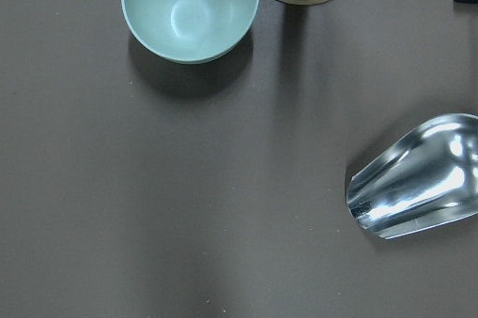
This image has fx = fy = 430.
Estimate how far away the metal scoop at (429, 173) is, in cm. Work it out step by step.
True size ~ 9.4 cm
Edge pixels: (415, 128), (446, 223)
Size in the image = sqrt((446 - 415)**2 + (223 - 128)**2) = 100 px
Depth = focal length * true size / size in the image = 430 * 9.4 / 100 = 40.4 cm
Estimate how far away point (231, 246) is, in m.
0.453
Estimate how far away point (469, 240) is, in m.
0.436
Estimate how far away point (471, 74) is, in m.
0.448
